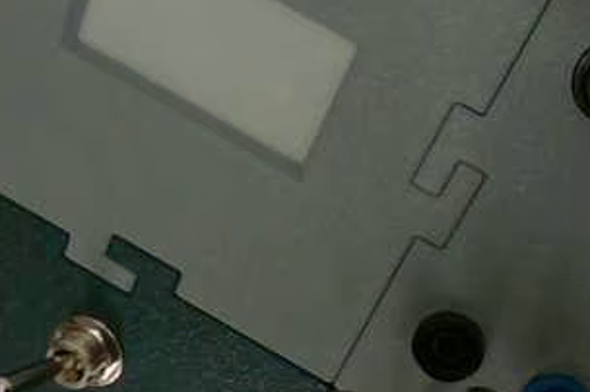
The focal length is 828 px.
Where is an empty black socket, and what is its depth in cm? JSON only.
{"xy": [447, 344], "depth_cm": 15.6}
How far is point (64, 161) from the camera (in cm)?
16.4
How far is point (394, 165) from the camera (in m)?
0.147
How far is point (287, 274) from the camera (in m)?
0.161
